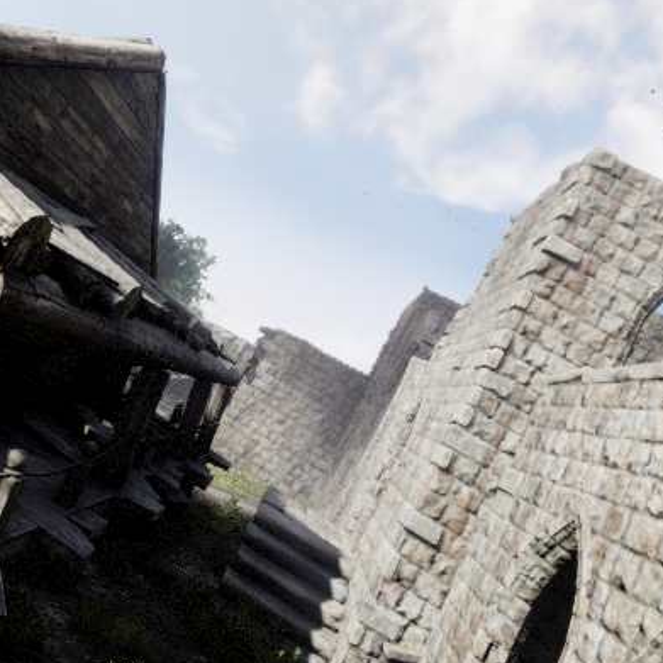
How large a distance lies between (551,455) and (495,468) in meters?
1.46

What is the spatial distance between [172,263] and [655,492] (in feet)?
97.7

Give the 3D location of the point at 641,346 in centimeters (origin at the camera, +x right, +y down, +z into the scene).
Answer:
(886, 37, 1636)

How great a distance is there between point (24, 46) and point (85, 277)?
3.00 meters

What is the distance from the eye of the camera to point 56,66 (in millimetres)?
6435

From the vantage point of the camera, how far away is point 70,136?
7339mm

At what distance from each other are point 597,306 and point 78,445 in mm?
9698

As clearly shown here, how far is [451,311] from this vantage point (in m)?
23.9

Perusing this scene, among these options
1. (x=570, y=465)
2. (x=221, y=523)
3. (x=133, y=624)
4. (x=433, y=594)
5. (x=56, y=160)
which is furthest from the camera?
(x=221, y=523)

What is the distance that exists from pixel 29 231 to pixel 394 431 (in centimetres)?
1319

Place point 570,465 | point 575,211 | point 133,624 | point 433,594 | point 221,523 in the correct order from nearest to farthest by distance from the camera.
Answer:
point 133,624
point 570,465
point 433,594
point 575,211
point 221,523

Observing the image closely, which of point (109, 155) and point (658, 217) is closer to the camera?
point (109, 155)

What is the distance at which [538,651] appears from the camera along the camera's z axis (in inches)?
390

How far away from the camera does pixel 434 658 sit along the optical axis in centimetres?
921

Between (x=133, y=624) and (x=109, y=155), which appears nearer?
(x=133, y=624)

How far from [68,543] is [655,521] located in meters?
6.11

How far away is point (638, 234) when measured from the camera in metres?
10.9

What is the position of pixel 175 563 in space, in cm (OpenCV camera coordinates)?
(-327, 477, 1145)

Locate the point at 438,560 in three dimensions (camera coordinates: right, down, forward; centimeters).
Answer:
(182, 396, 999)

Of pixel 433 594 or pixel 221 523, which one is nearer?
pixel 433 594

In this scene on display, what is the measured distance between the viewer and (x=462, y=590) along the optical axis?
9.52 meters

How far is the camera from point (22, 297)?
3947 millimetres

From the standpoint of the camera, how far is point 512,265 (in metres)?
12.6
